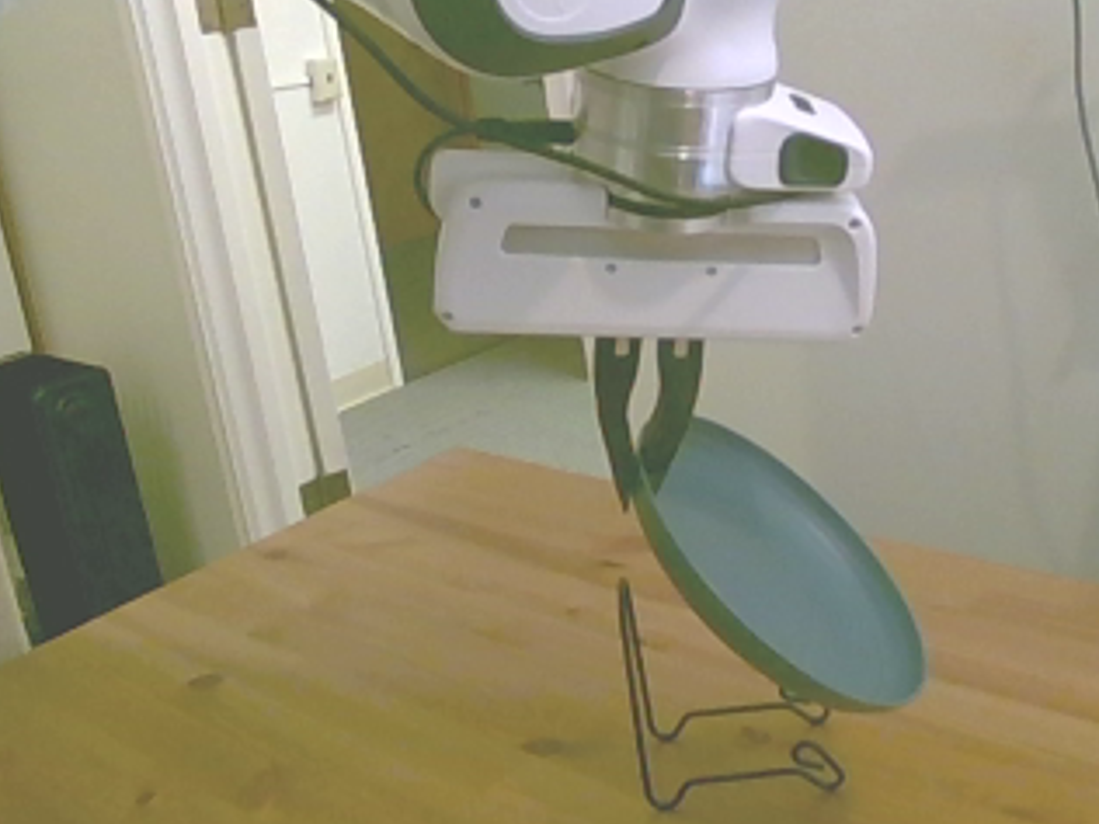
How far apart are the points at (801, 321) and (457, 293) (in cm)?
15.6
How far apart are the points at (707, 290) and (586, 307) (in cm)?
5.5
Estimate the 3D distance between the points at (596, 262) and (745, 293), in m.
0.069
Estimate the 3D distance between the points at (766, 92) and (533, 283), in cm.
13.2
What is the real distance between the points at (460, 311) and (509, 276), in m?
0.027
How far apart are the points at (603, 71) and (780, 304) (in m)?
0.136
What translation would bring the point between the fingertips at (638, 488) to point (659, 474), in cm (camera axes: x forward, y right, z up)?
-1.5, 1.0, 0.9
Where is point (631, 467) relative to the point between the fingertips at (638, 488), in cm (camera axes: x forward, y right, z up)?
-1.8, -0.3, 1.3
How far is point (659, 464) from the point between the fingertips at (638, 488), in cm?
2.5
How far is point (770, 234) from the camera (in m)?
0.612
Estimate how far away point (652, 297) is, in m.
0.616
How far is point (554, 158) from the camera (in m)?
0.600
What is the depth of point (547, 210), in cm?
59.5
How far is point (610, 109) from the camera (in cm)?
56.4
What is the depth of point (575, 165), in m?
0.599
